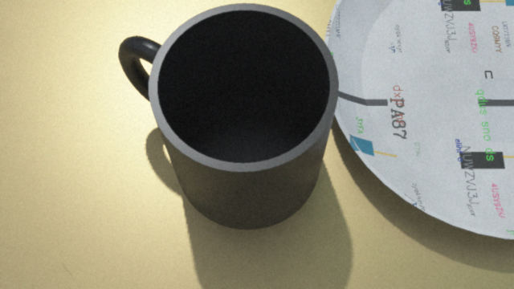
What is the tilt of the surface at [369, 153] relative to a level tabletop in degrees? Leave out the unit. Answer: 42
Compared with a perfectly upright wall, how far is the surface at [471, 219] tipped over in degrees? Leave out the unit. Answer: 51
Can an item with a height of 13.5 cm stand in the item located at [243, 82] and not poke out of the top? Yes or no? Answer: No.
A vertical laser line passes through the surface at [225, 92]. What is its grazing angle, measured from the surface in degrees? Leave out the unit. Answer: 0
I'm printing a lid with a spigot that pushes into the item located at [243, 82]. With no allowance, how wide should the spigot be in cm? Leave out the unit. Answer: 7.0
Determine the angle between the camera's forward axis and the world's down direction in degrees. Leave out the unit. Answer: 23
